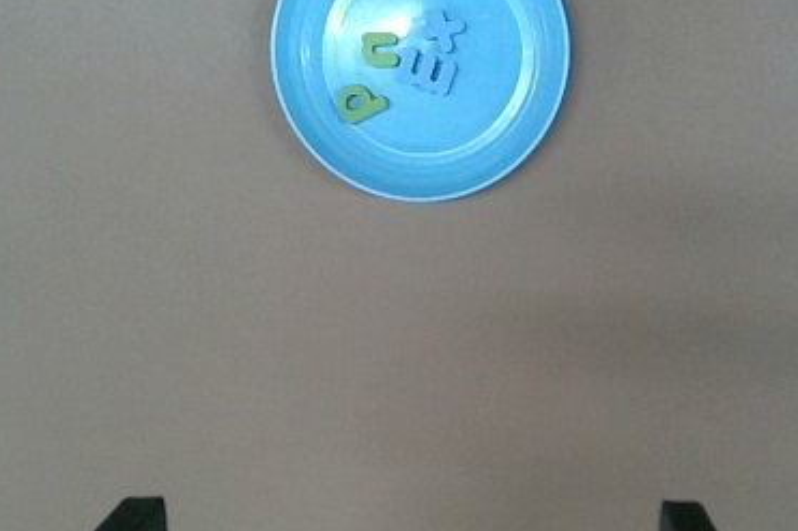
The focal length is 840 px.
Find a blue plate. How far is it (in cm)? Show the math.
Location: (422, 24)
Endpoints: (272, 49), (568, 49)
Size in pixels = 568 − 272 = 296 px
Real size ≈ 19.9 cm
Depth = focal length × real size / size in pixels = 840 × 19.9 / 296 = 56.5 cm
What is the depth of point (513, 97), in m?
0.576
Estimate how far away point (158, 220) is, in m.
0.600
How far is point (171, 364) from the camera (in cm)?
62.0
